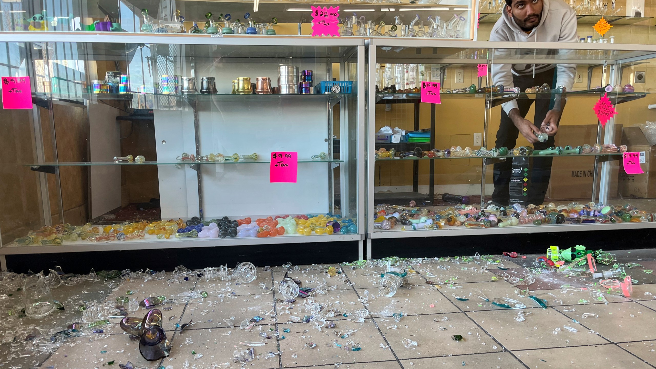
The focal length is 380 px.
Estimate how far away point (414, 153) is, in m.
3.10
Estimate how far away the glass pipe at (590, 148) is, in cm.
332.0
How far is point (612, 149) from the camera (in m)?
3.32
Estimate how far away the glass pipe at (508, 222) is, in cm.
306.4
